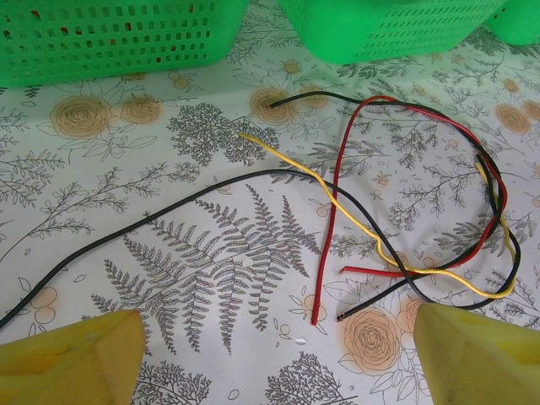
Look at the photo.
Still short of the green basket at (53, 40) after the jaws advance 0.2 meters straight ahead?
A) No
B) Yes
A)
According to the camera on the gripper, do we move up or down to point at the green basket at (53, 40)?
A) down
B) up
B)
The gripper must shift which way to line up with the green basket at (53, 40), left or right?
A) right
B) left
B)
